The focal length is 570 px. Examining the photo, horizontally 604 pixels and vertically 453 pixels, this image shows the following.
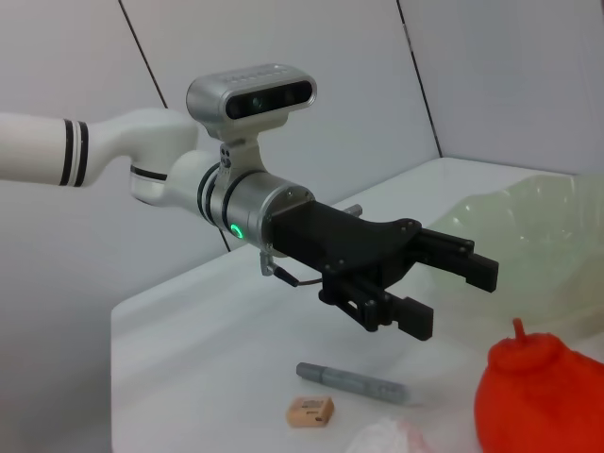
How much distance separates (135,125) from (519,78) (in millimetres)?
489

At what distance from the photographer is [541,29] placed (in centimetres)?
66.5

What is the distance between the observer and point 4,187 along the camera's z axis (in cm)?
80.2

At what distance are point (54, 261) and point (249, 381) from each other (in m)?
0.452

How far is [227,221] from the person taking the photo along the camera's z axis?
0.434m

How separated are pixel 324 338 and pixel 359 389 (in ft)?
0.368

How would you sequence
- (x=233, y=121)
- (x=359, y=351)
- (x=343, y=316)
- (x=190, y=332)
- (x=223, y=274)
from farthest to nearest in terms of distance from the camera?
(x=223, y=274) > (x=190, y=332) > (x=343, y=316) > (x=359, y=351) > (x=233, y=121)

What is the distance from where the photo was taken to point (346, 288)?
0.345 meters

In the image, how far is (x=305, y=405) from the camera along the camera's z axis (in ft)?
1.458

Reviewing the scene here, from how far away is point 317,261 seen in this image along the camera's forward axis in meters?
0.369

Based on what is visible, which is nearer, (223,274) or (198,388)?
(198,388)

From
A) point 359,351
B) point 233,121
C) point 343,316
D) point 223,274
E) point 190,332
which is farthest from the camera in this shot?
point 223,274

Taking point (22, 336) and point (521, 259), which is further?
point (22, 336)

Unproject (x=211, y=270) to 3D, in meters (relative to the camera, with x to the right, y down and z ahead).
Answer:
(-0.144, 0.064, 0.855)

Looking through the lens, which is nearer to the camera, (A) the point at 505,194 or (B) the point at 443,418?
(B) the point at 443,418

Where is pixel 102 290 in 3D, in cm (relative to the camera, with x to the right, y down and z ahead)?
(-31.2, 9.4, 87.1)

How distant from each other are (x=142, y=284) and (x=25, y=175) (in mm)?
434

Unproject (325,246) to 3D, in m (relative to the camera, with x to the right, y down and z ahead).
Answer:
(0.011, 0.012, 0.368)

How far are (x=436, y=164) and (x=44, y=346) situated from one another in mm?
679

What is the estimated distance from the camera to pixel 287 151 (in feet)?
3.016

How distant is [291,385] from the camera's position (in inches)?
19.67

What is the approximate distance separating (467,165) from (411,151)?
117 millimetres

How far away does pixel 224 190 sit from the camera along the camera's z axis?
436mm
